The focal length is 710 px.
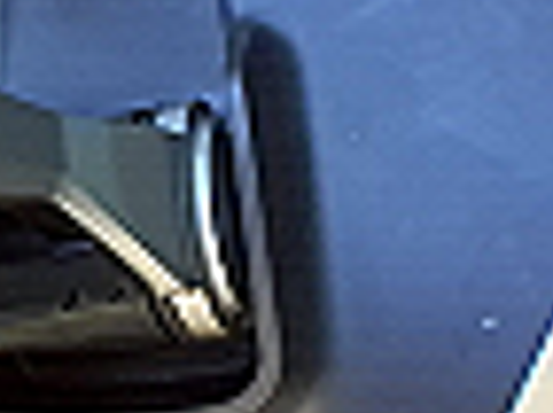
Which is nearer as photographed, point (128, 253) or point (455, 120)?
point (128, 253)

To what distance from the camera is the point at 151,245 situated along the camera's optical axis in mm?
297

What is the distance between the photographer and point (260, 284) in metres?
0.376

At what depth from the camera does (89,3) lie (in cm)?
47.1

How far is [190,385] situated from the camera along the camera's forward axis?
15.45 inches

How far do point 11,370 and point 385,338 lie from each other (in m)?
0.231

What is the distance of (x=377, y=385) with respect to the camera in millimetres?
386

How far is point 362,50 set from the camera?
16.00 inches

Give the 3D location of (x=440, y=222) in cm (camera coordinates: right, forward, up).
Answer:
(8.5, 39.3, -0.9)

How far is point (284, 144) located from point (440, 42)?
9.8 cm

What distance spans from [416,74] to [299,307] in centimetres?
14.2

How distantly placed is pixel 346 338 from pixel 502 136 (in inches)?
5.27

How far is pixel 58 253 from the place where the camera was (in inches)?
10.77

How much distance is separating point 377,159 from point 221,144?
0.284 ft

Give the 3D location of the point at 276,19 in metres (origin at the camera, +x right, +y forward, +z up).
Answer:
(-0.001, 0.413, 0.106)

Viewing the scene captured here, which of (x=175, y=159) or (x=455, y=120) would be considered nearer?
(x=175, y=159)

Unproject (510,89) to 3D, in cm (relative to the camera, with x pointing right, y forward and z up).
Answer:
(12.0, 39.7, 6.1)

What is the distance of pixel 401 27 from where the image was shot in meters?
0.406

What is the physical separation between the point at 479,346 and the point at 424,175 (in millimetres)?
94

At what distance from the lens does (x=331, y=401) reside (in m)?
0.388

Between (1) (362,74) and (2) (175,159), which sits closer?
(2) (175,159)
